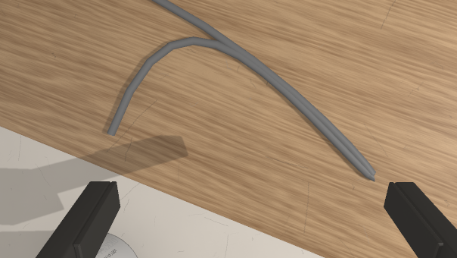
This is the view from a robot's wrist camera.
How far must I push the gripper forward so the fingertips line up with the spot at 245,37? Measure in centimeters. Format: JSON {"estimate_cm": 13.9}
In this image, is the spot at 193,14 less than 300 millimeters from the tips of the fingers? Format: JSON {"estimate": true}
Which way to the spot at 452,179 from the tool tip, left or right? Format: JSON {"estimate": "right"}
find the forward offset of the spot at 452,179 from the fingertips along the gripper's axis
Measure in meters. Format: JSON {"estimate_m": 0.082}
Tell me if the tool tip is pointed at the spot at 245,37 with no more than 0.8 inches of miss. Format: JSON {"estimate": false}
